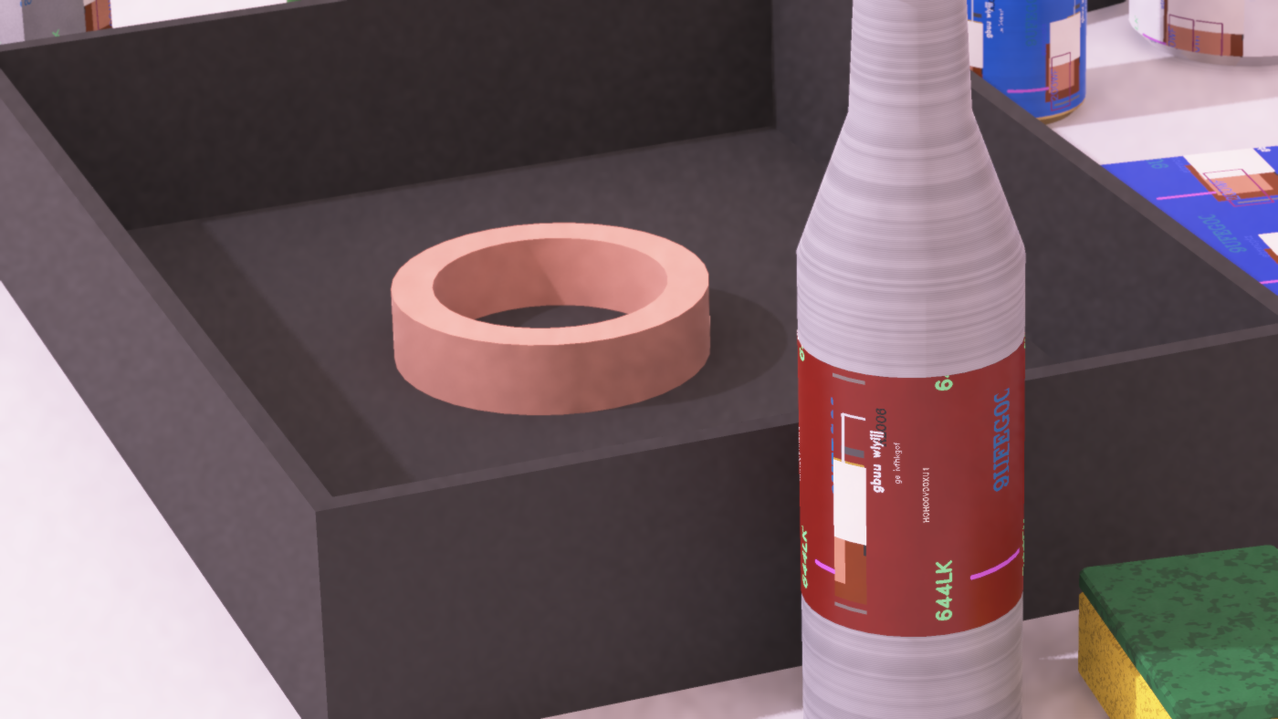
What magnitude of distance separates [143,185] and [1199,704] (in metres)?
0.534

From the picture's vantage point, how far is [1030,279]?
4.872ft

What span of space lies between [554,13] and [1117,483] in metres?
0.395

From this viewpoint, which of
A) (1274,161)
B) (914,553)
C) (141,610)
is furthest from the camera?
(1274,161)

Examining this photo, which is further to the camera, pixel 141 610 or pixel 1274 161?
pixel 1274 161

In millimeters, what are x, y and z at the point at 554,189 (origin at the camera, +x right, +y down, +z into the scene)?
(-30, -60, 1628)

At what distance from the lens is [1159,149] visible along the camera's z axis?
1656mm

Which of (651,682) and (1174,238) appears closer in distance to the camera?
(651,682)

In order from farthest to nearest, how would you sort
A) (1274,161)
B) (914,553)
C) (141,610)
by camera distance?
1. (1274,161)
2. (141,610)
3. (914,553)

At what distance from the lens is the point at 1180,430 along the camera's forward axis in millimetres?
1312

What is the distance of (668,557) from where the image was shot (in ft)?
4.151

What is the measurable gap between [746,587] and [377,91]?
394 mm

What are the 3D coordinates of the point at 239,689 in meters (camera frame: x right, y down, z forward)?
(-0.112, 0.092, 1.290)

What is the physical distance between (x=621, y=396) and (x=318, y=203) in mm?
211

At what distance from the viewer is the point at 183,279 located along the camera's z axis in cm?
156.0

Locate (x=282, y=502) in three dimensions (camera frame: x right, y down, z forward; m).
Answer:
(-0.097, 0.039, 1.252)

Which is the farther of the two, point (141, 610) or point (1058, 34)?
point (1058, 34)

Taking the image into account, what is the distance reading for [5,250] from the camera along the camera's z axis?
5.102 feet

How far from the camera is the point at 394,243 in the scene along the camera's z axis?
158.5cm

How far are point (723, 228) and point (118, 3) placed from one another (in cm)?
35.5

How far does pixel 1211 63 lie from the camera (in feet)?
5.696

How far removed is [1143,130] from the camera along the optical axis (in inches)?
65.89

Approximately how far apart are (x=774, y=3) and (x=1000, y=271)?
481 millimetres
